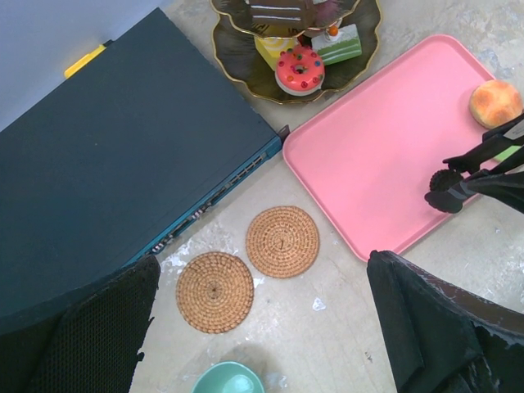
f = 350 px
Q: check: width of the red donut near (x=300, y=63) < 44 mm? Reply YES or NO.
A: NO.
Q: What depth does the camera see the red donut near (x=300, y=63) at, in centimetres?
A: 47.7 cm.
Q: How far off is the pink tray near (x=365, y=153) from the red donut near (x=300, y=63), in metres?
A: 0.152 m.
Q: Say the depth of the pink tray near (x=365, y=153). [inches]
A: 19.4 in.
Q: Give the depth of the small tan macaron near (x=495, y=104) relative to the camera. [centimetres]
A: 45.2 cm.
